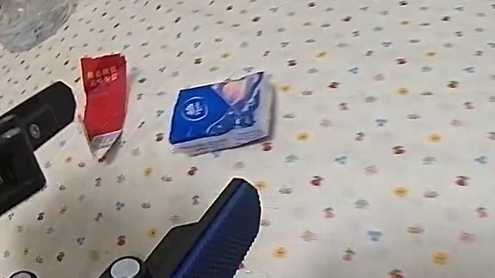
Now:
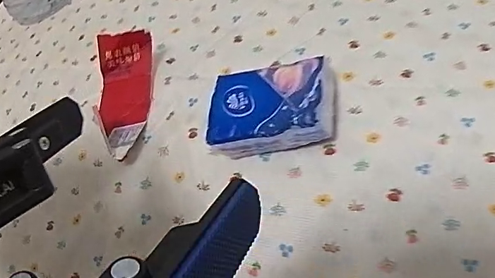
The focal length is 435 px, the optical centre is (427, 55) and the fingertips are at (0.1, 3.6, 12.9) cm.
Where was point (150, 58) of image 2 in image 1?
[125, 78]
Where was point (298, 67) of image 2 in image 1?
[243, 81]
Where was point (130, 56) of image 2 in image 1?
[109, 76]
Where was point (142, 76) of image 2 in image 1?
[118, 93]
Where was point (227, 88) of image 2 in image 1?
[186, 99]
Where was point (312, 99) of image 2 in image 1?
[251, 104]
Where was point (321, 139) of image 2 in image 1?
[259, 137]
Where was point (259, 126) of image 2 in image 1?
[210, 127]
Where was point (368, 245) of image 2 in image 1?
[294, 221]
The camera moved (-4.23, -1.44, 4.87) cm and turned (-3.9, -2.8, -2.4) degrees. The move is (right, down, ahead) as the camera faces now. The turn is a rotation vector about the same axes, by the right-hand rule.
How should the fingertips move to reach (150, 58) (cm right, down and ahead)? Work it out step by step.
Match in image 1: (125, 78)
Lens distortion: too large to triangulate
Estimated depth: about 26.7 cm
Right of the camera: about -20.0 cm
Down from the camera: about 0.2 cm
Offset = (right, down, depth) - fingertips = (-20.0, 0.2, 26.7) - (0.1, 3.6, 12.9) = (-20.1, -3.4, 13.8) cm
Would the fingertips close on that exact spot? no
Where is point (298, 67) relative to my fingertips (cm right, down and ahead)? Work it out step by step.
Match in image 1: (243, 81)
Lens distortion: too large to triangulate
Estimated depth: about 25.8 cm
Right of the camera: about -7.9 cm
Down from the camera: about 0.7 cm
Offset = (right, down, depth) - fingertips = (-7.9, 0.7, 25.8) - (0.1, 3.6, 12.9) = (-8.0, -2.9, 12.9) cm
Would the fingertips close on that exact spot? no
